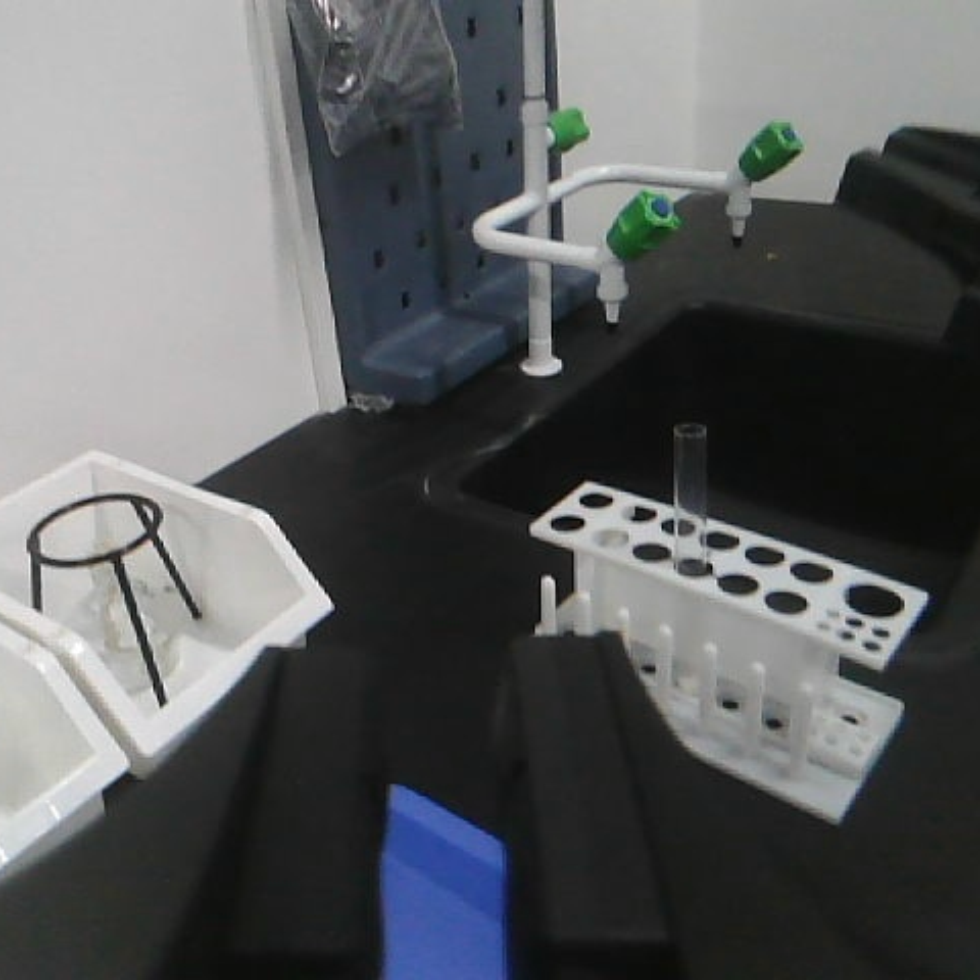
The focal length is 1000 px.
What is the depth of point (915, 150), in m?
0.426
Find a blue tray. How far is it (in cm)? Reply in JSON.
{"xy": [442, 887], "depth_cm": 52.7}
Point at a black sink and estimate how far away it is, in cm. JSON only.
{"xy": [791, 419], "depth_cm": 113.4}
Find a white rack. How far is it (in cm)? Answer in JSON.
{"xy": [742, 597], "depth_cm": 56.9}
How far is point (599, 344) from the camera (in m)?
1.117
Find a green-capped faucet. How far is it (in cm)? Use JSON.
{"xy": [640, 215], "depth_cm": 77.2}
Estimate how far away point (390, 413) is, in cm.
101.4
